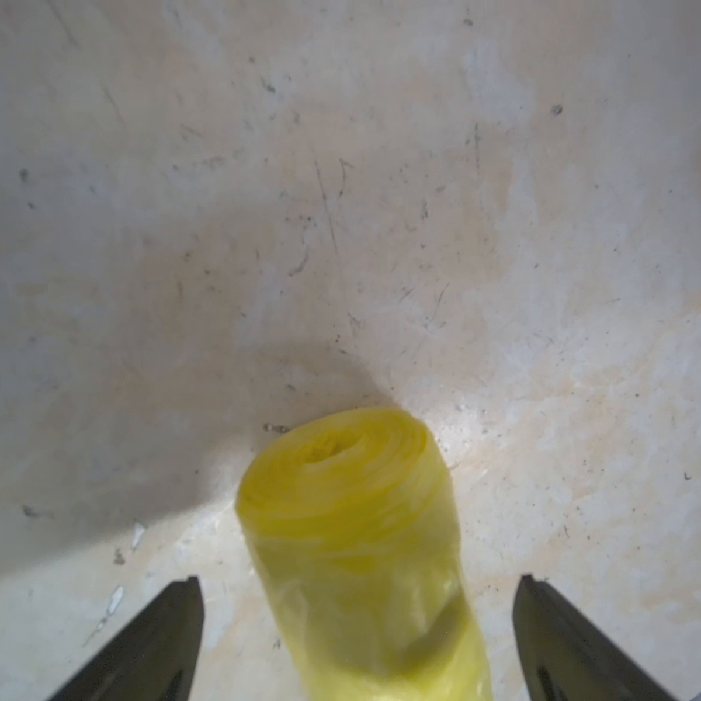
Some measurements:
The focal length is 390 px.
Work out how much the end effector should move sideways and vertically to point at the labelled yellow roll. Answer: Right 3 millimetres and down 1 millimetre
